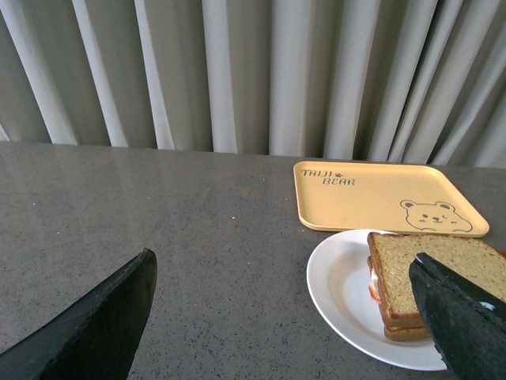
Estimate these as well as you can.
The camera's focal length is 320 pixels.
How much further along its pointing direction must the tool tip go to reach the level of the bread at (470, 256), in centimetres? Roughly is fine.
19 centimetres.
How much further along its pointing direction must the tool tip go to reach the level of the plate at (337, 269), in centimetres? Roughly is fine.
23 centimetres.
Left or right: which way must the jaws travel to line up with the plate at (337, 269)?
Right.
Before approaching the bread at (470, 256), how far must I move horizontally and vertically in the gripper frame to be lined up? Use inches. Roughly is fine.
Right: 9 inches, down: 7 inches.
